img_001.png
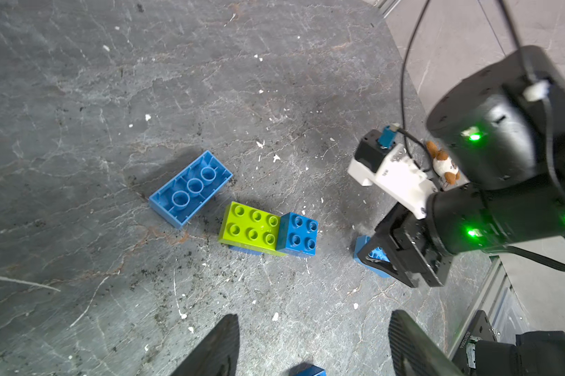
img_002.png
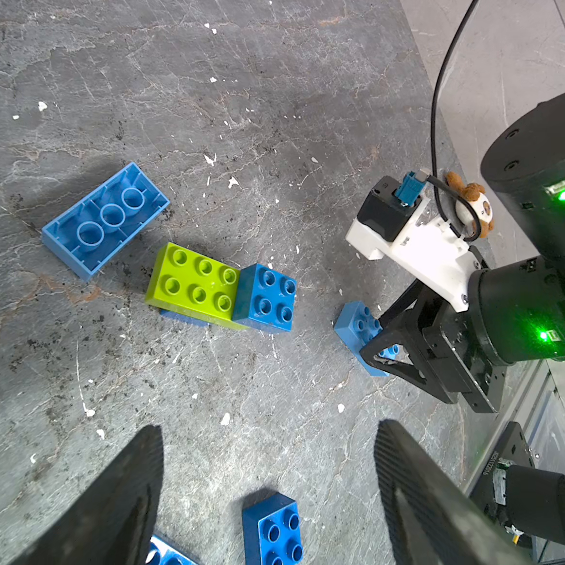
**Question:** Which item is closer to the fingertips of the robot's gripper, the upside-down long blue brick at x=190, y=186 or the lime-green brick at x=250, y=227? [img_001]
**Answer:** The lime-green brick

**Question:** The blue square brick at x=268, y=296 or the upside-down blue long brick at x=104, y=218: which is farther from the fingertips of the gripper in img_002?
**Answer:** The upside-down blue long brick

